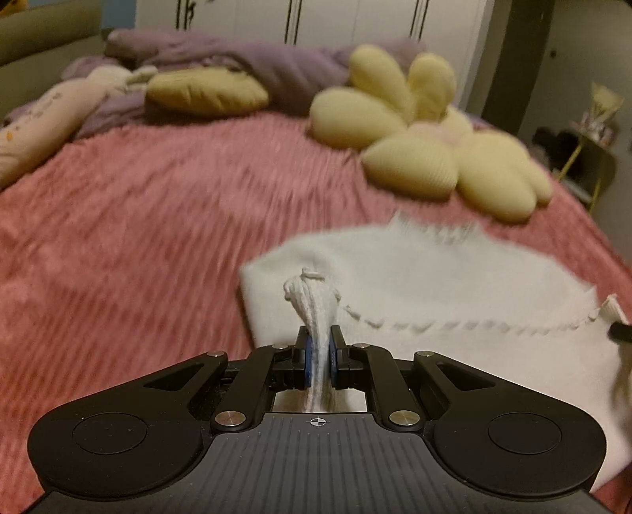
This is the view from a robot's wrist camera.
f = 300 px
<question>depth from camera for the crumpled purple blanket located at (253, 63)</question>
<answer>~55.9 cm</answer>
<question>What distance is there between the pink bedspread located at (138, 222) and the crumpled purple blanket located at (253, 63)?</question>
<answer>~48.7 cm</answer>
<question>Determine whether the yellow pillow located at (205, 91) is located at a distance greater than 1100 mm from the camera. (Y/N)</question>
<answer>N</answer>
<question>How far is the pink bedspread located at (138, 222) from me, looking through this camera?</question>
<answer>~30.1 cm</answer>
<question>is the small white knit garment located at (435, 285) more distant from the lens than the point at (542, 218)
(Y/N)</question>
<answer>N</answer>
